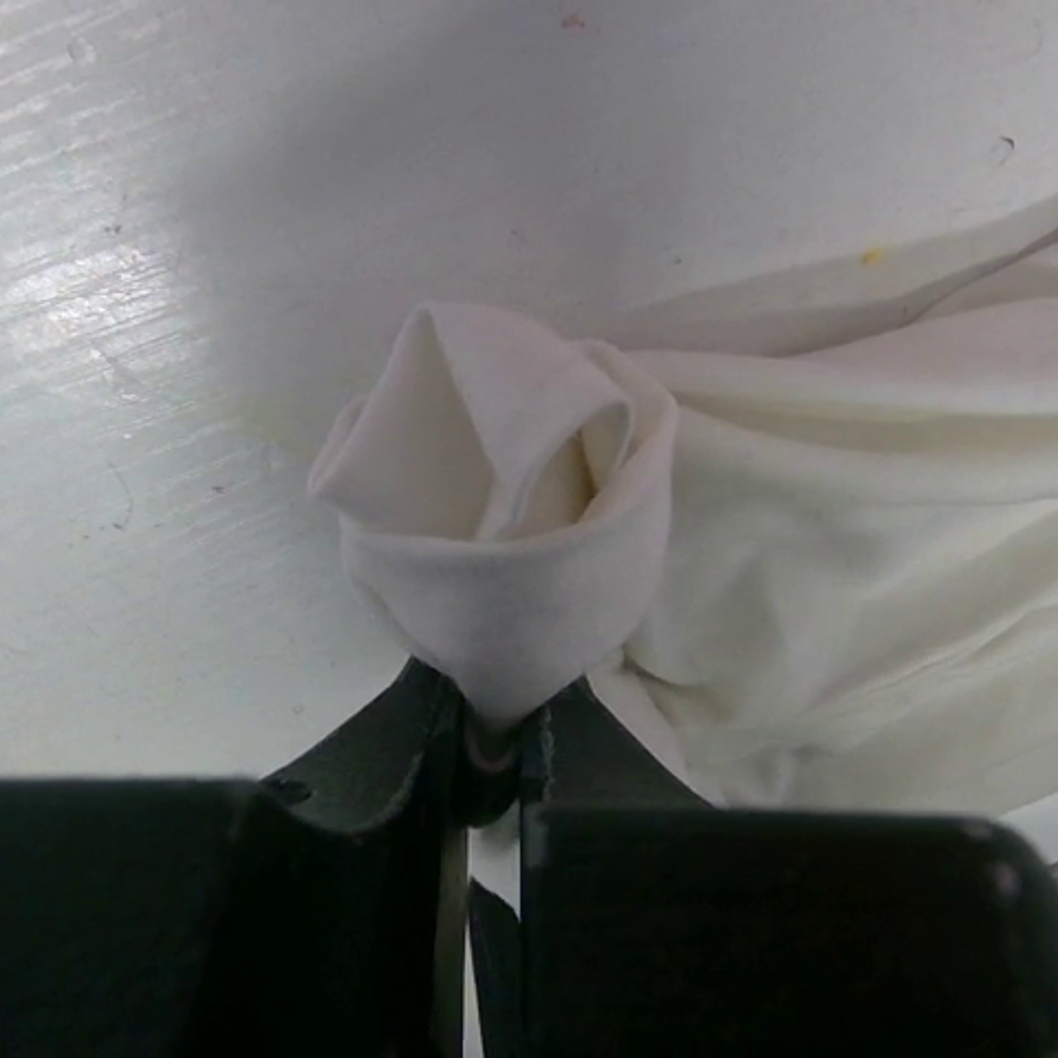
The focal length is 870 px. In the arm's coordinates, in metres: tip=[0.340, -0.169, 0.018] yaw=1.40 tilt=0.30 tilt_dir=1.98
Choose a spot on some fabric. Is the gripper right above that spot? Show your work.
Fabric: pixel (913, 567)
Where the gripper would land: (500, 599)
Error right in the picture ≈ 0.081 m
Error up in the picture ≈ -0.003 m
Picture right, in the arm's axes = (cos(yaw), sin(yaw)) = (cos(1.40), sin(1.40)) = (0.170, 0.985)
Picture up, in the arm's axes = (-sin(yaw), cos(yaw)) = (-0.985, 0.170)
Move = error right × picture right + error up × picture up = 0.081 × (0.170, 0.985) + (-0.003) × (-0.985, 0.170) = (0.017, 0.079) m
Target = tip + move = (0.340, -0.169) + (0.017, 0.079) = (0.357, -0.090) m
Length of the move = √(0.017² + 0.079²) = 0.081 m
Lined up (within 0.02 m)? 0.081 ≥ 0.02, so no
